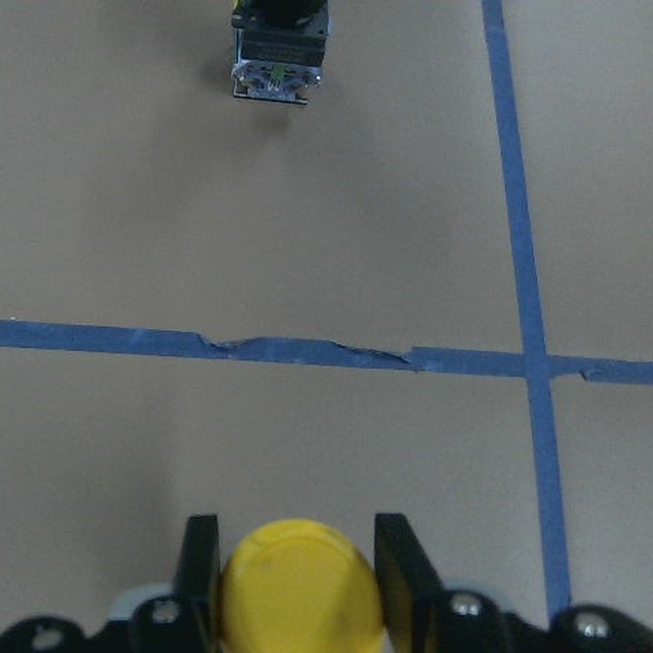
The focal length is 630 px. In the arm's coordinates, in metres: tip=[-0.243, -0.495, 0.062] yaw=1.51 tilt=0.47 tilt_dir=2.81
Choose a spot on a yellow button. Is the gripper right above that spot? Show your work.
Yellow button: at (298, 585)
Spot straight below the gripper: (295, 554)
Gap right in the image ~ -0.003 m
Gap up in the image ~ -0.006 m
Image right, in the arm's axes = (cos(yaw), sin(yaw)) = (cos(1.51), sin(1.51)) = (0.061, 0.998)
Image up, in the arm's axes = (-sin(yaw), cos(yaw)) = (-0.998, 0.061)
Move = gap right * image right + gap up * image up = -0.003 * (0.061, 0.998) + (-0.006) * (-0.998, 0.061) = (0.006, -0.003) m
Goal = tip + move = (-0.243, -0.495) + (0.006, -0.003) = (-0.237, -0.498) m
Distance to move = sqrt(0.006**2 + (-0.003)**2) = 0.007 m
Lined up (within 0.02 m)? 0.007 < 0.02, so yes
